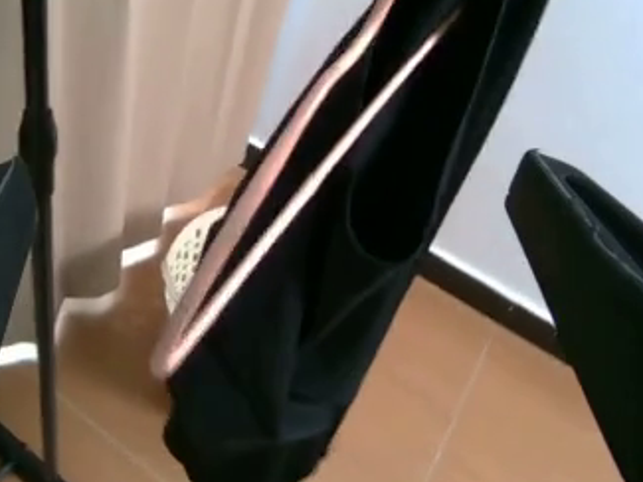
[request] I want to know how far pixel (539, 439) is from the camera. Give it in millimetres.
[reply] 1498
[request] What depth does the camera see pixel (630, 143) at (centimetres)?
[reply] 131.6
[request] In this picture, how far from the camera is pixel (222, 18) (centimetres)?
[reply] 111.8
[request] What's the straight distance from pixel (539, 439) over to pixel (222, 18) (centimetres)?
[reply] 111.9
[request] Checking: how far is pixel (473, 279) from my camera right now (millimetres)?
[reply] 1681
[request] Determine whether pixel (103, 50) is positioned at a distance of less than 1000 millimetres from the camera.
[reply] Yes
